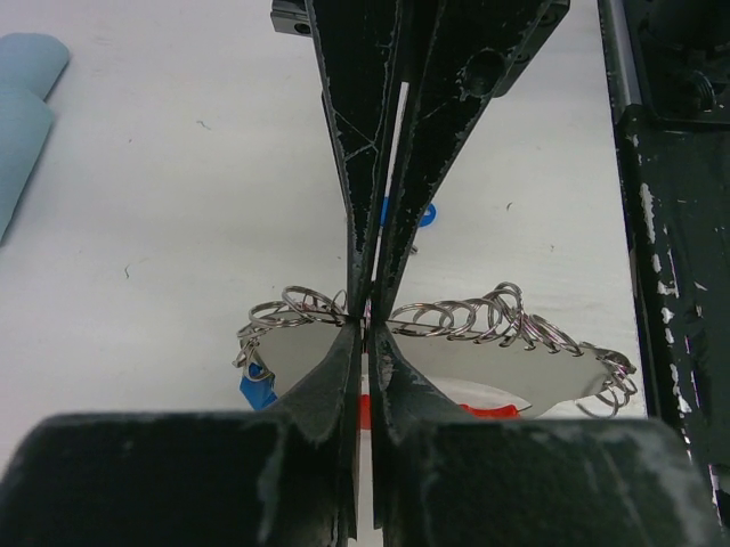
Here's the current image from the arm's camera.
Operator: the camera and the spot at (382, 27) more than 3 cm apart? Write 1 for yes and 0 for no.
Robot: 1
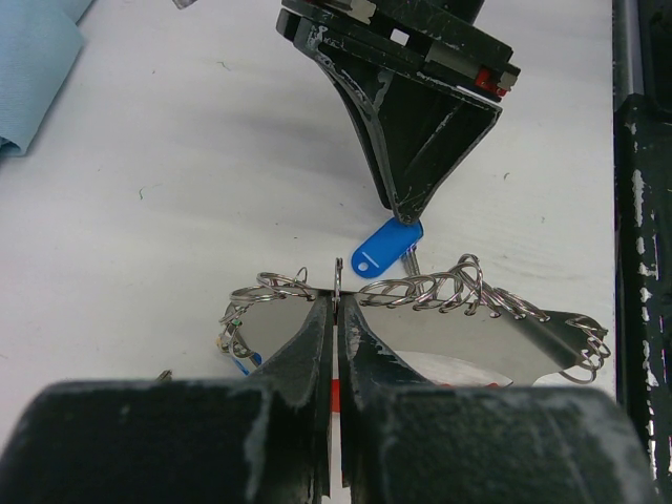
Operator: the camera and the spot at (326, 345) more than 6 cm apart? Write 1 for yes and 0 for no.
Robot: 1
